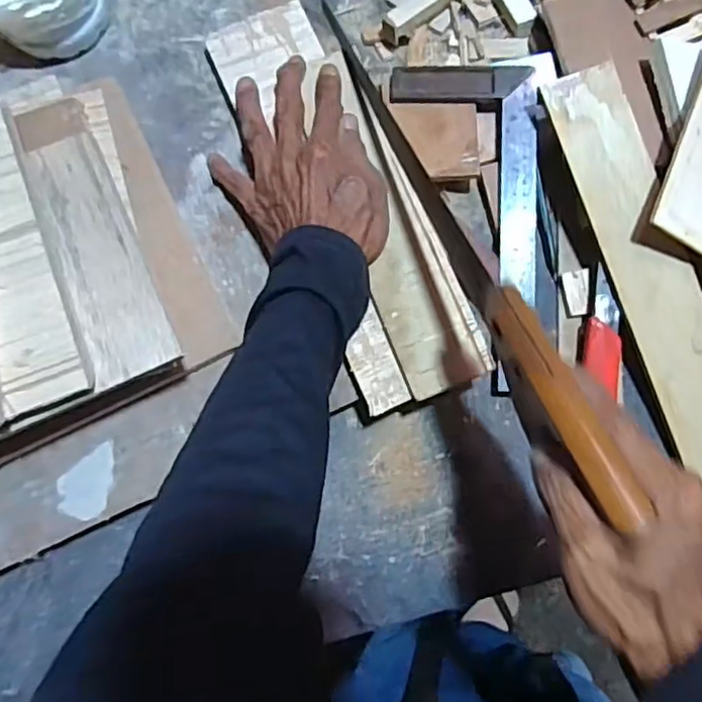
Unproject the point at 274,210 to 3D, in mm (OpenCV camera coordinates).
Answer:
(-49, -98, 439)

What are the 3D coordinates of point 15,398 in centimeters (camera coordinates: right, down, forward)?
(-18.8, 2.4, 39.7)

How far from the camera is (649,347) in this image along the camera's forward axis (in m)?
0.453

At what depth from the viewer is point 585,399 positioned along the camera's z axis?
0.300m

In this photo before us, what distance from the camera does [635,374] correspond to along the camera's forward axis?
0.468 metres

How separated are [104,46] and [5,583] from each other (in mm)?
411

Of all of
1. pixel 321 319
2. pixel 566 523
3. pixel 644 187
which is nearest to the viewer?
pixel 566 523

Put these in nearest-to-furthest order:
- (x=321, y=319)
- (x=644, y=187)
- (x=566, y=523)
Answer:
(x=566, y=523) → (x=321, y=319) → (x=644, y=187)

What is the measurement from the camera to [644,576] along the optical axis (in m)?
0.267

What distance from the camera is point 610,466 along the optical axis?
28.3 cm

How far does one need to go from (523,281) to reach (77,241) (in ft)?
1.000

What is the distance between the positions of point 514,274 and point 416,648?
0.381 m

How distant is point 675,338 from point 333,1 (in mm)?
399

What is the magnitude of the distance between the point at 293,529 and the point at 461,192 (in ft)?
1.022

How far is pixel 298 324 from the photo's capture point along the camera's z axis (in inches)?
14.89

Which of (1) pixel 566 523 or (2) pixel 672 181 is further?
(2) pixel 672 181

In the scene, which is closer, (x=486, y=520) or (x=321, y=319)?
(x=321, y=319)

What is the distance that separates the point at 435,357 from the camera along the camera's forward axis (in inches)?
17.39

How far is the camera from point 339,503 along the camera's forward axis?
495 millimetres

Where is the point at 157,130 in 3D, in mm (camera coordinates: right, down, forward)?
(-146, -173, 502)

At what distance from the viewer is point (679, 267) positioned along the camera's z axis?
0.443 metres

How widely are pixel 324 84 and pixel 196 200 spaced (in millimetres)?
131
